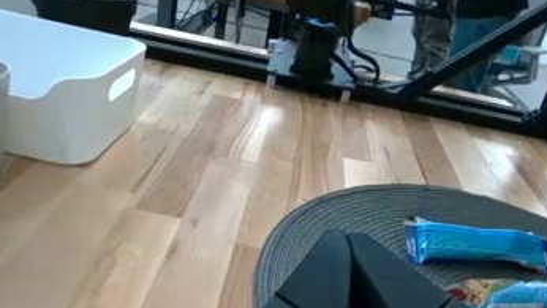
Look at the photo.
What's the straight distance from the spot at pixel (11,204) over to the spot at pixel (435,204)?
[A] 10 cm [B] 67 cm [C] 36 cm [D] 19 cm
[C] 36 cm
Check which of the spot at pixel (10,103) and the spot at pixel (511,27) is farther from the camera.
[A] the spot at pixel (10,103) [B] the spot at pixel (511,27)
[B] the spot at pixel (511,27)
The spot at pixel (11,204) closer than the spot at pixel (435,204)?
[A] Yes [B] No
[A] Yes
What depth would a depth sensor at the camera report for the spot at pixel (226,193)?
[A] 45 cm [B] 22 cm
[A] 45 cm
How much deeper does the spot at pixel (520,269) sit in the image than the spot at pixel (149,283)?
[A] 4 cm [B] 8 cm
[B] 8 cm
I'd like to know the distance between the spot at pixel (511,27) and the spot at pixel (10,103).
[A] 20 cm [B] 30 cm [C] 44 cm [D] 65 cm
[D] 65 cm
The spot at pixel (226,193) to the spot at pixel (520,269), how far?
[A] 53 cm [B] 25 cm [C] 111 cm
[B] 25 cm
